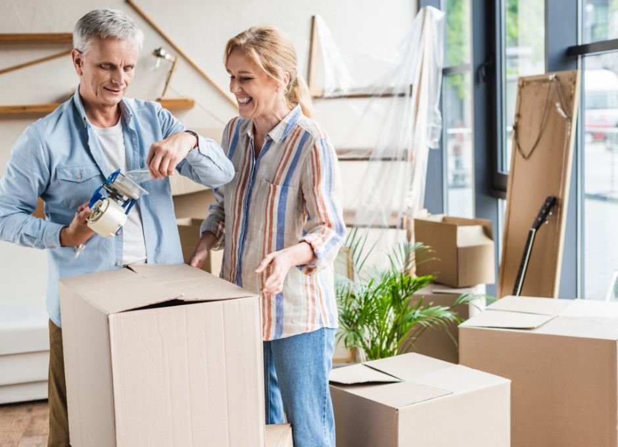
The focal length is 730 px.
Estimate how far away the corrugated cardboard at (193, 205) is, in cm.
409.0
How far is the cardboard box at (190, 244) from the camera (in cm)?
318.4
